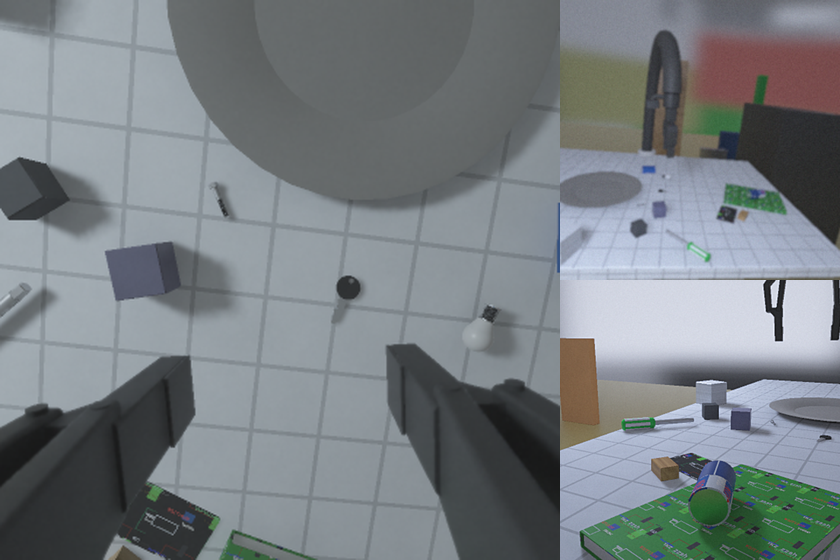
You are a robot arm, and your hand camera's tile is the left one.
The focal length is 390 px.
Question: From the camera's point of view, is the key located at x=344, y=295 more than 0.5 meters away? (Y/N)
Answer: N.

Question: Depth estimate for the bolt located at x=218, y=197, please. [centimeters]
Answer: Around 27.7 centimeters.

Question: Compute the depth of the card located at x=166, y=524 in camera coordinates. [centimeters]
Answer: Around 31.9 centimeters.

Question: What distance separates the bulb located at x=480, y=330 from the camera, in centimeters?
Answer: Around 26.7 centimeters.

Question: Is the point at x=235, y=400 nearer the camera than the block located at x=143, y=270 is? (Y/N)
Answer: N.

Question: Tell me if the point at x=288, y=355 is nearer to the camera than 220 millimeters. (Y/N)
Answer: N.

